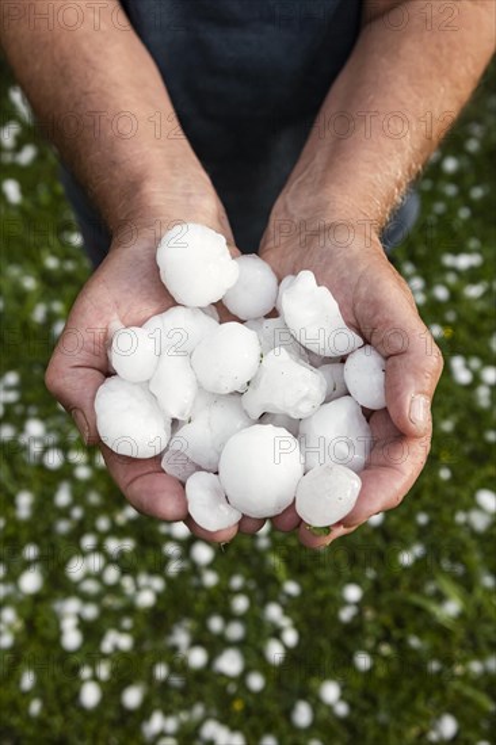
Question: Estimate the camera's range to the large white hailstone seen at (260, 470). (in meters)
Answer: About 0.630 meters.

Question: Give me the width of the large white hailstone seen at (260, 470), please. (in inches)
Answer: About 1.9 inches, judging by the image.

